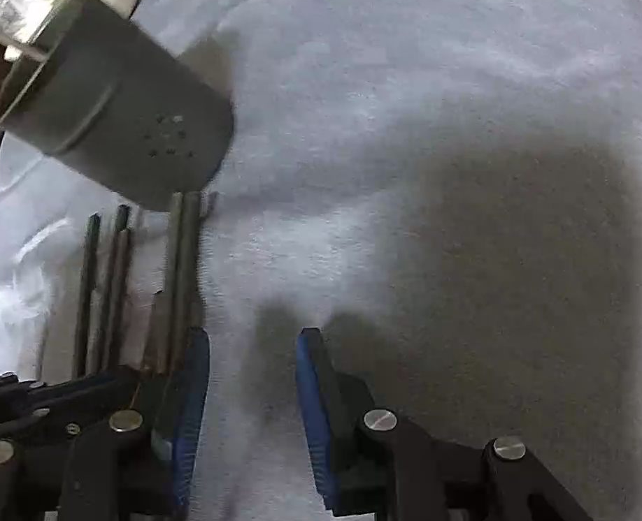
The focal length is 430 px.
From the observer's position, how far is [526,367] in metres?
0.11

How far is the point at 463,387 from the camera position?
120 mm

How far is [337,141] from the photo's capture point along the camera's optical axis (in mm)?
173

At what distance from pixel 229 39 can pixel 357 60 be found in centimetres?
10.9

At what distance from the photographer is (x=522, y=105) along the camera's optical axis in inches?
5.36

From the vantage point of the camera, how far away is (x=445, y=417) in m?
0.12

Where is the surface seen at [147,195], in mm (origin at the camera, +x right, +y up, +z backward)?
(-86, 32, -200)

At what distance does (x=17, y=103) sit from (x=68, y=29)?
3.6 cm

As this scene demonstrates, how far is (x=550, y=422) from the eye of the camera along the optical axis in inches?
4.08

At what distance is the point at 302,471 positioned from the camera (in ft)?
0.44

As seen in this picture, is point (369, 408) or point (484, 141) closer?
point (369, 408)

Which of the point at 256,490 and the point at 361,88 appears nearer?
the point at 256,490

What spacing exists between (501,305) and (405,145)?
70 millimetres

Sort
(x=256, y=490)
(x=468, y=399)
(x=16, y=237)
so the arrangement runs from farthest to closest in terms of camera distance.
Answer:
(x=16, y=237), (x=256, y=490), (x=468, y=399)

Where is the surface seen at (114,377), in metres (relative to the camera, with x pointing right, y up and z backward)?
(-0.083, -0.050, -0.158)

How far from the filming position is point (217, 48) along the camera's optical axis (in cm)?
24.7

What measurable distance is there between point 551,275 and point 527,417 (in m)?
0.04

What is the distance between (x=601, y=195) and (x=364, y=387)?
0.09 m

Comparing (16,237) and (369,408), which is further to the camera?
(16,237)

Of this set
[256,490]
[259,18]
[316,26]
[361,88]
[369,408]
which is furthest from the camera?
[259,18]

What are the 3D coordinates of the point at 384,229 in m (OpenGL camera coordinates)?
(0.023, 0.011, -0.150)

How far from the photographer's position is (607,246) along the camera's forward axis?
0.11 metres

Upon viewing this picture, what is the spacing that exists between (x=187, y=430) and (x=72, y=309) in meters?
0.20
